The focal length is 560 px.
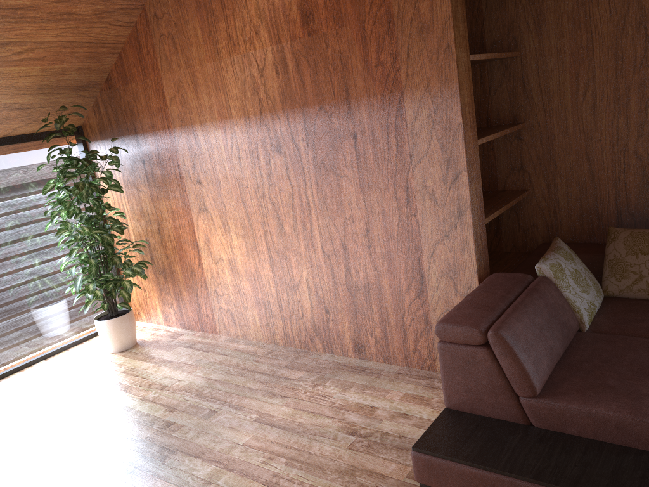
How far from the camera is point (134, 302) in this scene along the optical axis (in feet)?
14.6

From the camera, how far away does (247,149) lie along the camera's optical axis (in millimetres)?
3262

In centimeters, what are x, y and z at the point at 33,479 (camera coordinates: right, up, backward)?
(-136, -106, -256)

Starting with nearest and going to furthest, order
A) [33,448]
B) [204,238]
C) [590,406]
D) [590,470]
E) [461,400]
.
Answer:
[590,470]
[590,406]
[461,400]
[33,448]
[204,238]

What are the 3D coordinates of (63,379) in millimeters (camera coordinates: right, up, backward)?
(-1738, -852, -3608)

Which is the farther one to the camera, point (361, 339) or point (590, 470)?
point (361, 339)

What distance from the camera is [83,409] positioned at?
3.15 metres

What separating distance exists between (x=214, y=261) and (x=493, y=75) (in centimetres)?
207

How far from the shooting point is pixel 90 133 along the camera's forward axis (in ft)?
13.6

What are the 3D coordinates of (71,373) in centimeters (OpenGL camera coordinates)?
(-172, -83, -368)

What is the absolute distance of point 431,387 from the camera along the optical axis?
110 inches

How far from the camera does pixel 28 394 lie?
347 centimetres

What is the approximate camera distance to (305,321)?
3.39 m

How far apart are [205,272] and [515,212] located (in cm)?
204

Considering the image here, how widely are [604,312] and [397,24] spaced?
5.27 feet

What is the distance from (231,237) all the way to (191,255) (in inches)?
17.8

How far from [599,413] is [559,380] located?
21 centimetres

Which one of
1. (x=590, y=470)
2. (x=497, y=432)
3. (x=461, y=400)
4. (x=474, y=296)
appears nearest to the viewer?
(x=590, y=470)

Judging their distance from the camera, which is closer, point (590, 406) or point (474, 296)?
point (590, 406)

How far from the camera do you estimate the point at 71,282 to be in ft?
13.7

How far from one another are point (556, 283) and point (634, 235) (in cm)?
56

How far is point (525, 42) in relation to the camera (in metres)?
3.01

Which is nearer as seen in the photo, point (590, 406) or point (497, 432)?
point (590, 406)
